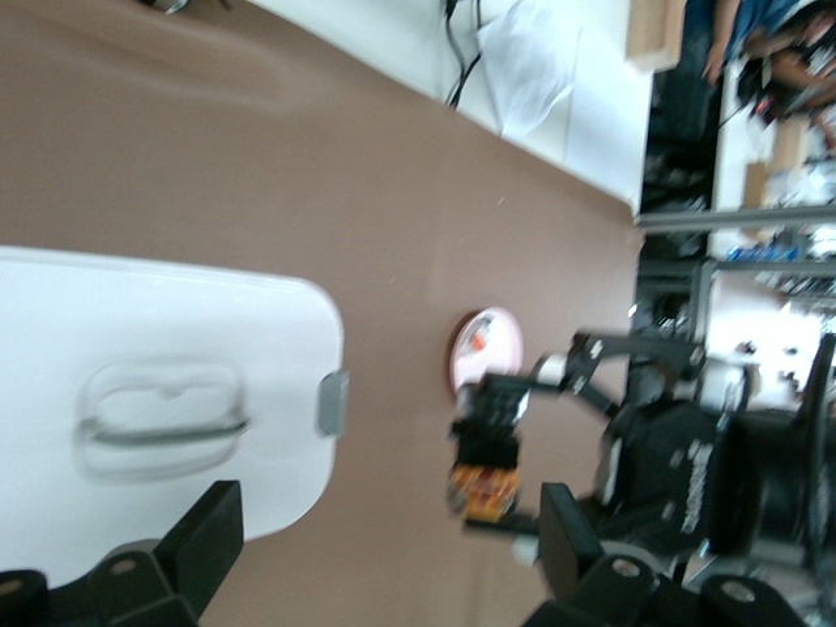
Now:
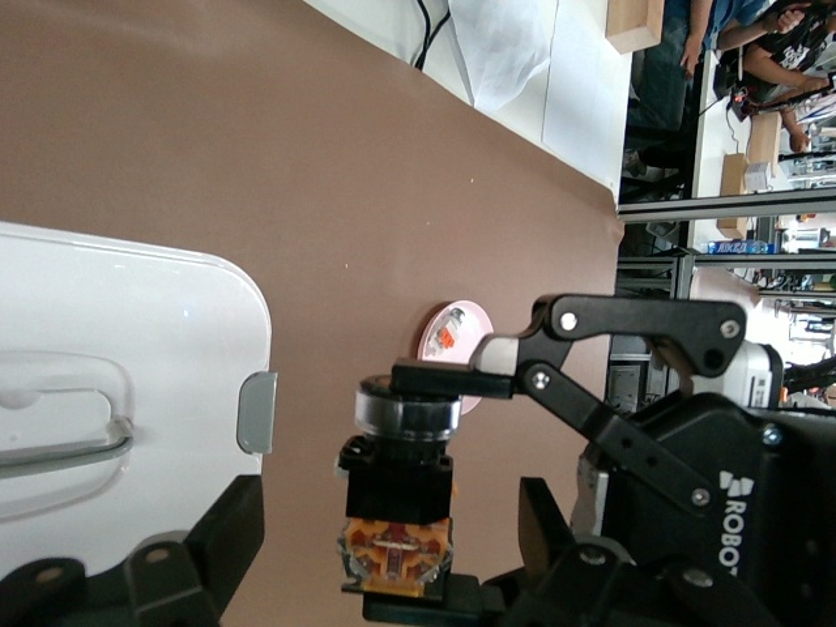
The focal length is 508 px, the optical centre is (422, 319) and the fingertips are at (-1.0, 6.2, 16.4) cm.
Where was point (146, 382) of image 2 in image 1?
[254, 379]
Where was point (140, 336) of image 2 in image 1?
[250, 344]
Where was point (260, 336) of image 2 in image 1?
[334, 343]
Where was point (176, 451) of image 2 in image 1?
[276, 431]
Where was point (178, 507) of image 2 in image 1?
[279, 473]
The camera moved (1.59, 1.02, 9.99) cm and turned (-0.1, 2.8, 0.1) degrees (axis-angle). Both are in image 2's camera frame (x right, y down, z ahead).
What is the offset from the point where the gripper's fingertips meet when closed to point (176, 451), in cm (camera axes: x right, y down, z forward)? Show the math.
Same point in image 1: (276, 431)
Lens distortion: small
With the camera's turn undone = (276, 431) rotated by (0.1, -2.8, -0.1) degrees = (249, 432)
Disparity in x = 249 - 176 = 73 px
Pixels from centre = 249 - 422 = -173 px
Depth = (focal length * move right - pixels from centre * move ahead) / disparity = (508 * 1.59 - (-173) * 9.99) / 73 = (807.72 - (-1728.27)) / 73 = 2535.99 / 73 = 34.7 cm
Right of the camera: about -17.0 cm
Down from the camera: about 9.1 cm
From the fingertips = (right, down, depth) - fingertips = (-17.0, 9.1, 34.7) - (-1.0, 6.2, 16.4) = (-16.0, 2.9, 18.3) cm
Is that point where the fingertips would close? no
